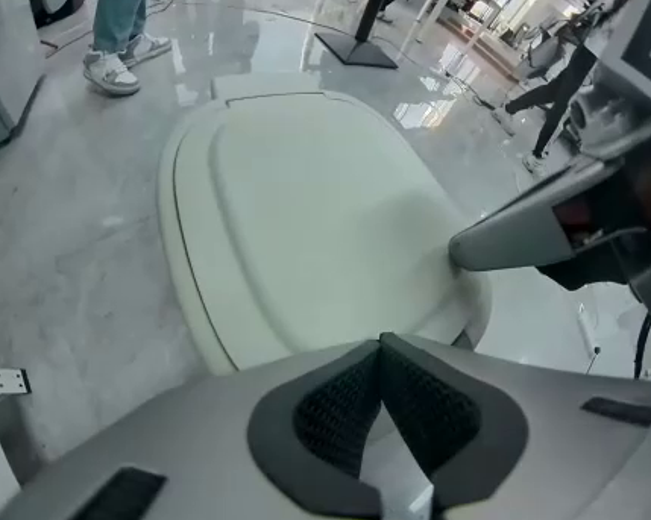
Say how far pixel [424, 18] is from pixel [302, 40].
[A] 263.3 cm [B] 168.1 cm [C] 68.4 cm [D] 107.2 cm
[A]
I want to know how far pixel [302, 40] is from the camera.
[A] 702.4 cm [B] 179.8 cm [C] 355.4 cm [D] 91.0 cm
[D]
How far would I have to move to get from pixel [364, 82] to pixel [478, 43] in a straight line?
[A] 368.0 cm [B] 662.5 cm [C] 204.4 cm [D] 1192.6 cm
[A]
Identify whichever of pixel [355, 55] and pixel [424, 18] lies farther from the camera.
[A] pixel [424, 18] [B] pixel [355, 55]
[A]
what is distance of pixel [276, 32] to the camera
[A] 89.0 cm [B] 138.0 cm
[A]
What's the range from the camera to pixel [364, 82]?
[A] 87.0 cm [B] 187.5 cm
[A]
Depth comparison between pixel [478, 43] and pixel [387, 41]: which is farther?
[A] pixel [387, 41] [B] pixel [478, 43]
[B]
